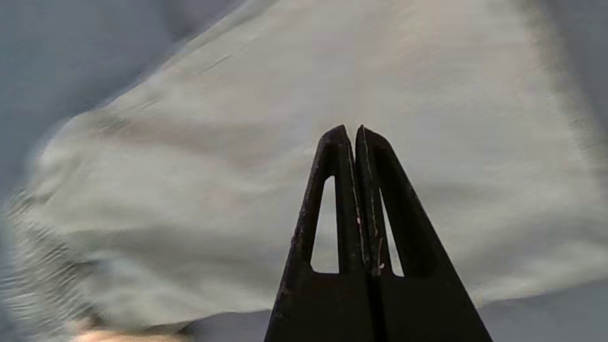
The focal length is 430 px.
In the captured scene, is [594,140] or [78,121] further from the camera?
[78,121]

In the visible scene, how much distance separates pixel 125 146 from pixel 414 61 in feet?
0.844

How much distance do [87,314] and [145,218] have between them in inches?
4.73

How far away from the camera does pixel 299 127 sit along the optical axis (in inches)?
13.47

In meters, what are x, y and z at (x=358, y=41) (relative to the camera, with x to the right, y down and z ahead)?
(0.042, -0.100, 0.326)

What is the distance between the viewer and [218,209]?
361mm

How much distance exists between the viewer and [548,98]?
0.308 meters

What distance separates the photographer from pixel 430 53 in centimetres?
31.6

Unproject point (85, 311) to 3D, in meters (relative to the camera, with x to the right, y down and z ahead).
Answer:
(-0.203, 0.131, 0.410)

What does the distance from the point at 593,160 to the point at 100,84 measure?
42.7 cm

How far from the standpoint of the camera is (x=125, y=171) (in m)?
0.378

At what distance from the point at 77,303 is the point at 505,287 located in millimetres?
374

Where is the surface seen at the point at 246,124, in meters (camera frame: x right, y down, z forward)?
(-0.046, -0.038, 0.349)

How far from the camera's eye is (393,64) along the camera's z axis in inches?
12.71

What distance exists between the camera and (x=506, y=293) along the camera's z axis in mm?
329

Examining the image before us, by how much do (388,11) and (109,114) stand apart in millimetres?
272

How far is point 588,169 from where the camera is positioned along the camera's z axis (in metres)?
0.308

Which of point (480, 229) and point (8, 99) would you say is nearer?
point (480, 229)

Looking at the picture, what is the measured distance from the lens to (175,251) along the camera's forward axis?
1.216 ft

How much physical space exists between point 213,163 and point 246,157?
28mm
